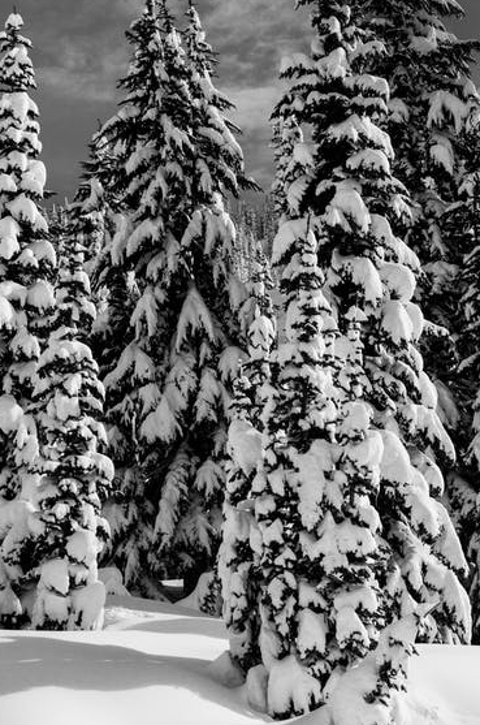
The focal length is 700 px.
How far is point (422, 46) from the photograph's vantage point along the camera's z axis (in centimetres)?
1983

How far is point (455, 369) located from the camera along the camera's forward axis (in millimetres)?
18991

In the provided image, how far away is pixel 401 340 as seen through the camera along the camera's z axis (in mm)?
14293

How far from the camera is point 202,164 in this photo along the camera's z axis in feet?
68.4

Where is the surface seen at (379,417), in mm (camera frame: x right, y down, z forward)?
(2792, 1090, 14132)

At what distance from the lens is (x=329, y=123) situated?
53.2 feet

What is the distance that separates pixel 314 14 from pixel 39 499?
12584mm

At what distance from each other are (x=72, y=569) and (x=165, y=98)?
1404 cm

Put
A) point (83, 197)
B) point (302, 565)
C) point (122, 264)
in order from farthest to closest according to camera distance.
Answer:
point (83, 197) → point (122, 264) → point (302, 565)

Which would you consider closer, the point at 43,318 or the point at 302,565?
the point at 302,565

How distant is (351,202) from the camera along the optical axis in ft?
48.9

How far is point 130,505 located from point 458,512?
887cm

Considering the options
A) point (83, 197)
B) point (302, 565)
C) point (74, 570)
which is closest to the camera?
point (302, 565)

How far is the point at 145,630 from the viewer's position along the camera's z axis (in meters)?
13.2

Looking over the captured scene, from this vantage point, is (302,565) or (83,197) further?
(83,197)

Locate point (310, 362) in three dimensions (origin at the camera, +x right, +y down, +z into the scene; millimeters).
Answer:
(1058, -3, 10571)

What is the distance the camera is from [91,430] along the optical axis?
48.3 feet

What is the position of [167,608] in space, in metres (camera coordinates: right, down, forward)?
(-1.68, 5.67, 16.52)

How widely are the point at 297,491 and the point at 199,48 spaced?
19.3m

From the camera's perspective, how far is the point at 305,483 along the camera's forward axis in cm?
995

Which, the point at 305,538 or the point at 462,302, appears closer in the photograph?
the point at 305,538

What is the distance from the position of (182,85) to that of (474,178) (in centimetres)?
940

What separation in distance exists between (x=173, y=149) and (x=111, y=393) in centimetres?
734
